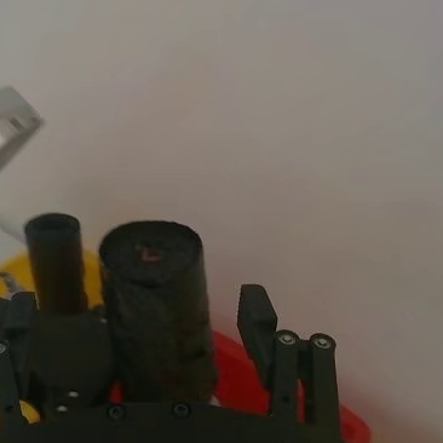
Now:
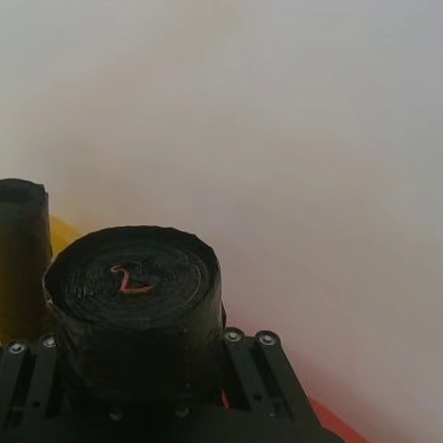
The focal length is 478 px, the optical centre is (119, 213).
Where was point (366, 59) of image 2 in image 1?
[303, 110]
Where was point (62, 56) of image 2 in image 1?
[87, 119]
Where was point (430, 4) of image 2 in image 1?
[337, 72]
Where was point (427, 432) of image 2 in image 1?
[391, 398]
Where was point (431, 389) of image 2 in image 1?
[387, 359]
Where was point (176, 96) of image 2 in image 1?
[176, 144]
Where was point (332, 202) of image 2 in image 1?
[295, 216]
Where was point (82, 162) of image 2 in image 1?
[106, 202]
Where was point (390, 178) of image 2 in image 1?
[331, 193]
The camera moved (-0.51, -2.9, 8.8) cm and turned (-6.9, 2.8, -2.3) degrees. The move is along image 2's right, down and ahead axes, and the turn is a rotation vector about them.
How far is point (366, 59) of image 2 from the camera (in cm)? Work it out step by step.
Match in image 1: (303, 110)
Lens distortion: small
Without the rotation = (303, 110) rotated by (6.9, -2.8, 2.3) degrees = (287, 58)
Shift in x = 287 − 366 = -79 px
Pixels from centre = 287 − 119 = 168 px
Depth = (focal length × move right − pixels from centre × move ahead) / shift = (478 × (-0.51) − 168 × 8.8) / (-79) = (-243.78 − 1478.4) / (-79) = -1722.18 / (-79) = 21.8 cm
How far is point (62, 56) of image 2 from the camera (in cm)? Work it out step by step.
Match in image 1: (87, 119)
Lens distortion: small
Without the rotation = (87, 119) rotated by (6.9, -2.8, 2.3) degrees = (67, 55)
Shift in x = 67 − 62 = 5 px, too small to triangulate
Estimated depth ≈ 37.8 cm
